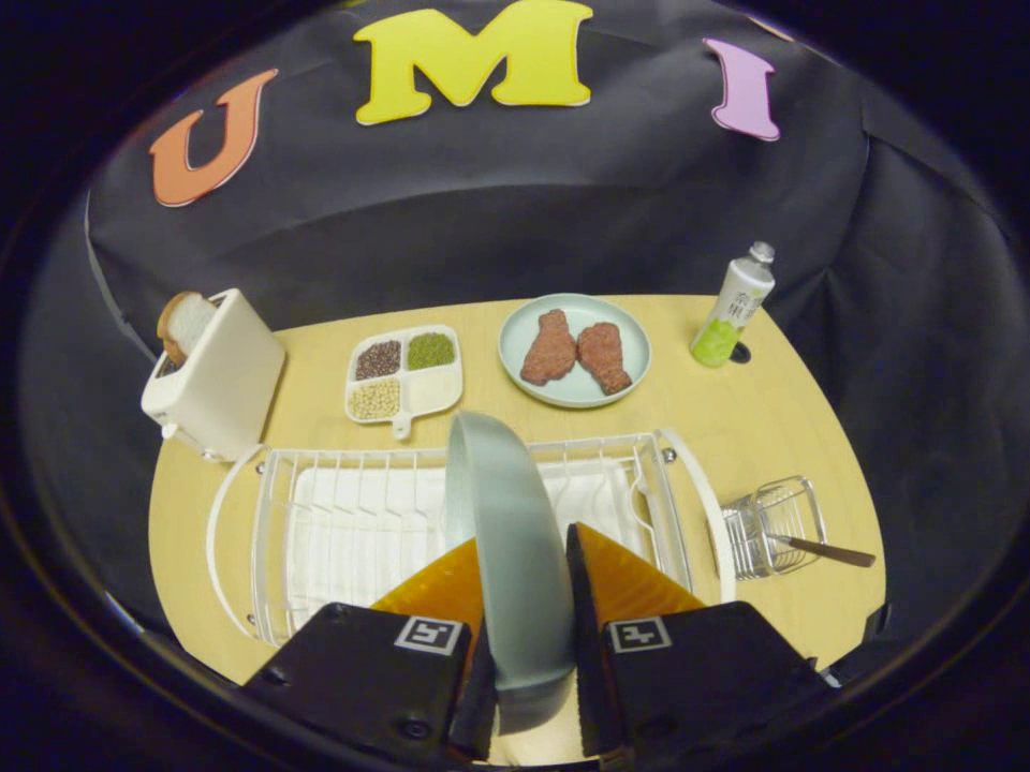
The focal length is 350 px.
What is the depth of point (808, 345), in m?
0.793
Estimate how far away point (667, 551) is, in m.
0.289
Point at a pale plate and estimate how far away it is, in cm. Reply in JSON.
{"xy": [571, 392], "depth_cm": 43.3}
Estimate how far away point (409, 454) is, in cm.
32.4
